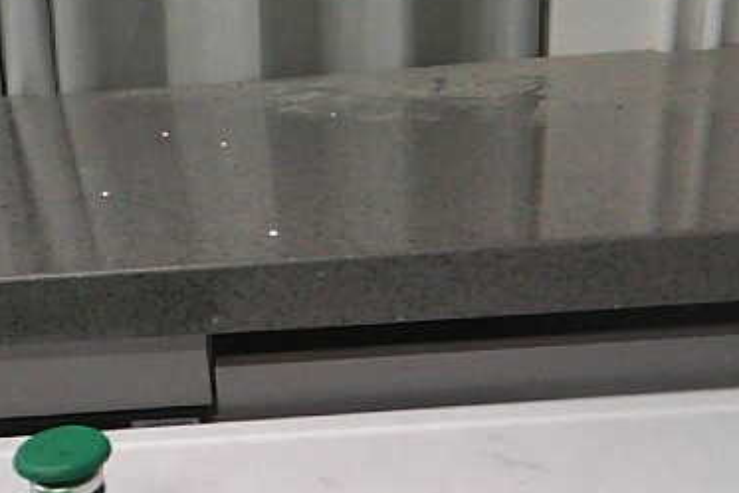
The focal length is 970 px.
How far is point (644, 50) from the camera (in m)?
1.086
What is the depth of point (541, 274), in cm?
51.8
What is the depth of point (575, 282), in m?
0.520
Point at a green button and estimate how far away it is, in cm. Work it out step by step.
Position in the image: (60, 456)
Opposite edges: (14, 456), (107, 456)
Size in pixels = 107 − 14 = 93 px
Actual size ≈ 3.7 cm
Depth = focal length × actual size / size in pixels = 970 × 3.7 / 93 = 38.6 cm
